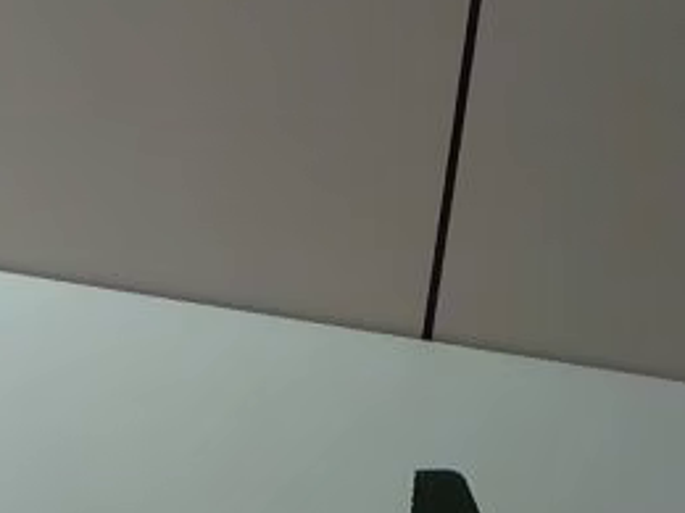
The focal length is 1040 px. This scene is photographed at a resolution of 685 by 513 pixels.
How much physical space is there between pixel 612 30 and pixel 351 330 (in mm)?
176

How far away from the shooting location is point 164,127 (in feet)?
1.514

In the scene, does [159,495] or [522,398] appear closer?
[159,495]

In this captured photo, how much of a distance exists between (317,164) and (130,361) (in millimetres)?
121

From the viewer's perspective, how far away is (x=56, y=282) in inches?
19.84

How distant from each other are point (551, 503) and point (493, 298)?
10.3 centimetres

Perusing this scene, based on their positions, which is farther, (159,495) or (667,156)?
(667,156)

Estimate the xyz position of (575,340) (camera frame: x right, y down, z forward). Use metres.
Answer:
(0.101, 0.037, 0.486)

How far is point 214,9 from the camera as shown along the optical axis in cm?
43.1

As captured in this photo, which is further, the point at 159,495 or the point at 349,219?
the point at 349,219

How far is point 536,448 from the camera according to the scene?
0.437 metres

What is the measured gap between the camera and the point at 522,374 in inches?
18.80

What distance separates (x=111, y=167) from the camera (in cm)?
47.5

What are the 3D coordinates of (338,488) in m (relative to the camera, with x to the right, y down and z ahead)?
(-0.003, 0.088, 0.404)

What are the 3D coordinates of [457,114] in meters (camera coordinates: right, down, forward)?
(0.046, -0.060, 0.443)

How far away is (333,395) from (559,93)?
156 millimetres

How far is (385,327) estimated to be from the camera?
497 mm

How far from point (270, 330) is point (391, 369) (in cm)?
5.9

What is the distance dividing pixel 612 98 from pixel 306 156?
12.6 cm

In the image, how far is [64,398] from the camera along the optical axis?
16.89 inches

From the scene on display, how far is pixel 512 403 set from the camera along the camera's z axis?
459 millimetres
